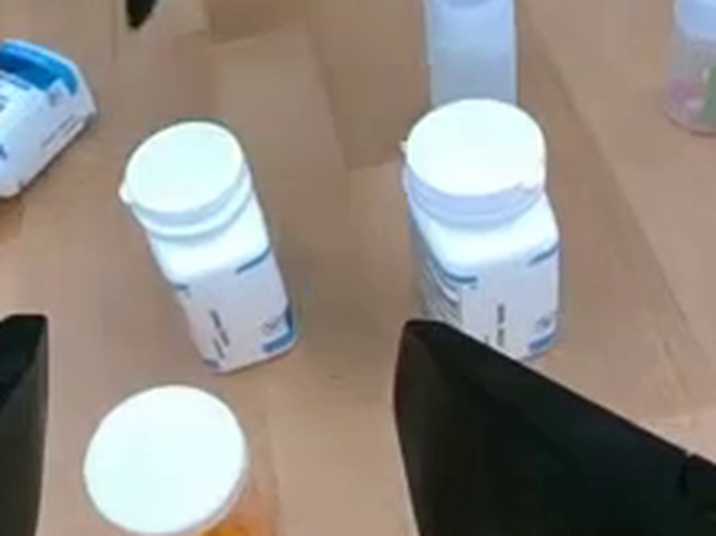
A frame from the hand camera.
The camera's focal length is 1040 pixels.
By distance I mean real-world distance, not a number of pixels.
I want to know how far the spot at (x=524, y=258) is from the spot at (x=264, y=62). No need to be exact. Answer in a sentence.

The spot at (x=524, y=258) and the spot at (x=264, y=62) are 8 inches apart.

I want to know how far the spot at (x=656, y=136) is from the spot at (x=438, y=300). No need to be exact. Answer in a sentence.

The spot at (x=656, y=136) and the spot at (x=438, y=300) are 5 inches apart.

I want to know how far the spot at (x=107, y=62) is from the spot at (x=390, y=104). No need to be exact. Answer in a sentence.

The spot at (x=107, y=62) and the spot at (x=390, y=104) are 6 inches apart.

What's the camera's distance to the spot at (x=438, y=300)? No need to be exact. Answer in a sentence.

The spot at (x=438, y=300) lies at roughly 14 inches from the camera.

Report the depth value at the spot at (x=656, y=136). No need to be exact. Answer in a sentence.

From the viewpoint of this photo, the spot at (x=656, y=136) is 17 inches away.

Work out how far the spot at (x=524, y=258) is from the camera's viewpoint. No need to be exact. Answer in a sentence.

The spot at (x=524, y=258) is at a depth of 13 inches.

